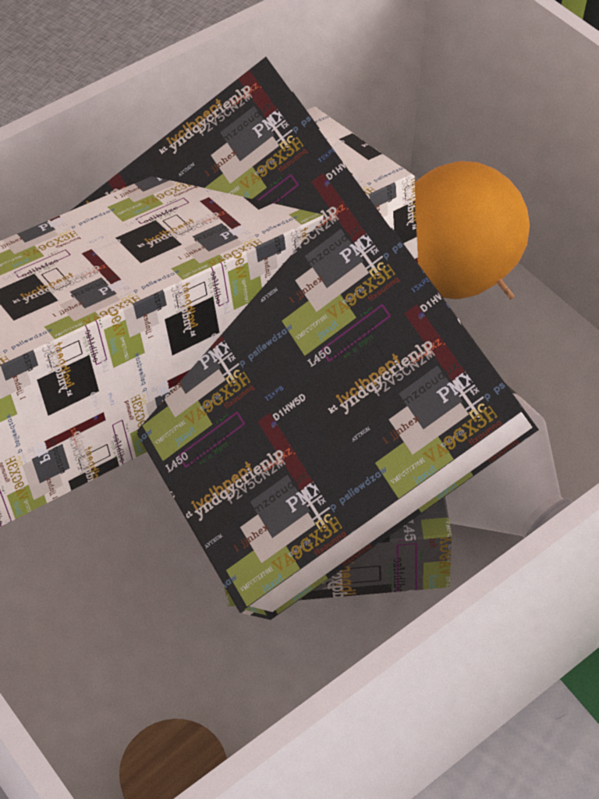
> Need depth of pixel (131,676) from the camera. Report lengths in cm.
60.3 centimetres
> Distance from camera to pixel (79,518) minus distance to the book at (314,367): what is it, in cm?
15.6 centimetres
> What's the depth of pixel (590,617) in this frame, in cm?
56.4 centimetres
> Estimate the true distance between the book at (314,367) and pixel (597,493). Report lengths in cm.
11.4 centimetres
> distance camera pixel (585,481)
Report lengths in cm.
66.7 centimetres
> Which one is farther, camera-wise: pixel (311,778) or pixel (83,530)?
Pixel (83,530)
